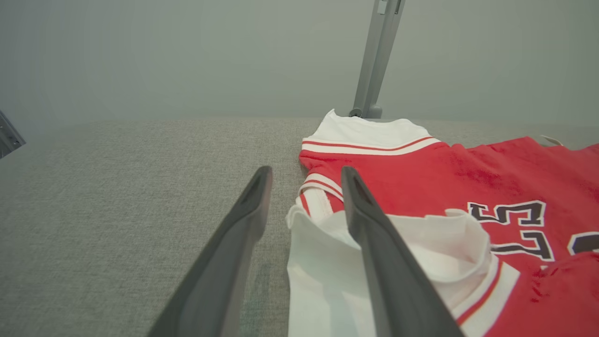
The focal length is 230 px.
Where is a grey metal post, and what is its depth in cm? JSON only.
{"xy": [376, 56], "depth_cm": 56.2}
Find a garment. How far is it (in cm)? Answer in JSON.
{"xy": [421, 169], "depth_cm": 22.9}
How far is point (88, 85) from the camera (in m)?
0.54
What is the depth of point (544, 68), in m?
0.61
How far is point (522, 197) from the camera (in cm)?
19.7
